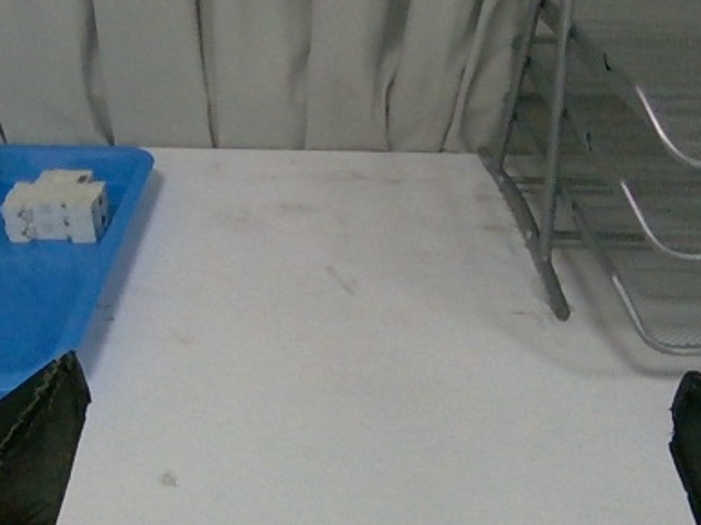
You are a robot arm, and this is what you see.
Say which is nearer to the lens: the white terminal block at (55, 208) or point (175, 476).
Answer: point (175, 476)
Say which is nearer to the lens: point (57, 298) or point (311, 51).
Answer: point (57, 298)
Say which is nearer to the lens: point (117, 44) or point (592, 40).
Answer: point (592, 40)
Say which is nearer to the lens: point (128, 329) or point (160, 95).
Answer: point (128, 329)
